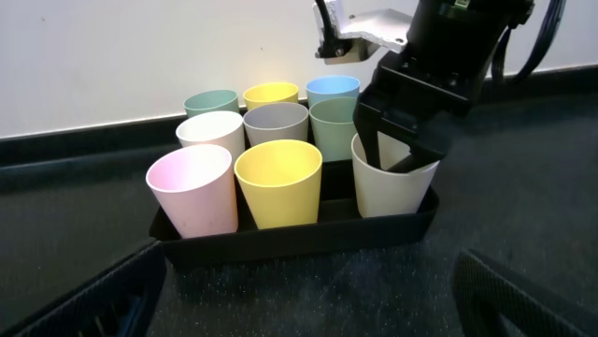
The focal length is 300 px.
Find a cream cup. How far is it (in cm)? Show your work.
Position in the image: (392, 187)
Opposite edges: (354, 176), (437, 169)
Size in the image = sqrt((437 - 354)**2 + (176 - 169)**2) = 83 px
Actual size ~ 6.8 cm
Distance = focal length * actual size / size in the image = 300 * 6.8 / 83 = 24.6 cm
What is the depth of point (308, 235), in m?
0.265
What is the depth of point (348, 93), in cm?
39.5
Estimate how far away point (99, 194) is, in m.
0.400
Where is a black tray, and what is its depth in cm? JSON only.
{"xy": [299, 236], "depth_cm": 26.4}
